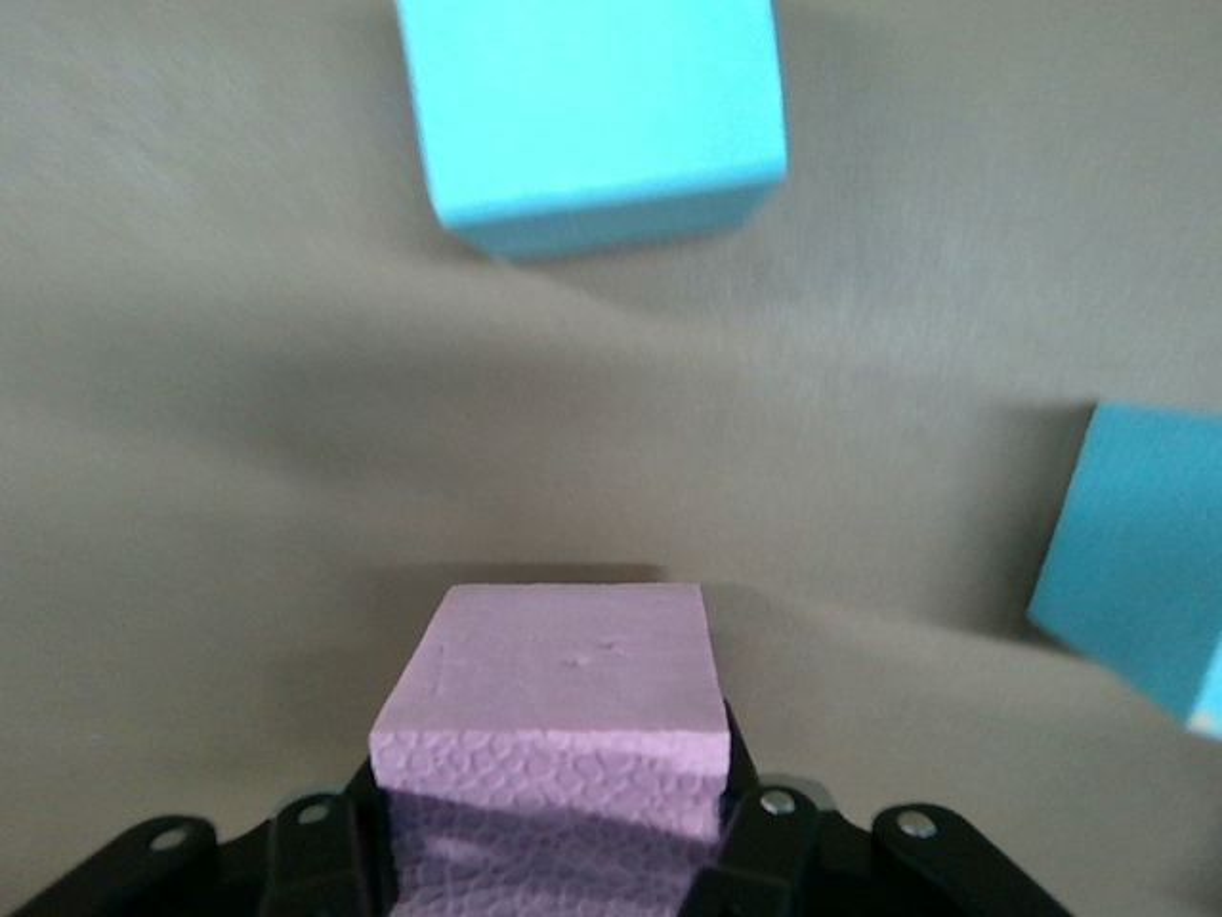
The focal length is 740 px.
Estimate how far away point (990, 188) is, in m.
0.174
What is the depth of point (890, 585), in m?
0.191
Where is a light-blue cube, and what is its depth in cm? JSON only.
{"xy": [583, 125], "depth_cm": 12.3}
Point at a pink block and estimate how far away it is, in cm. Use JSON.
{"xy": [548, 740], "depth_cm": 12.0}
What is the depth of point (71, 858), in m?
0.215
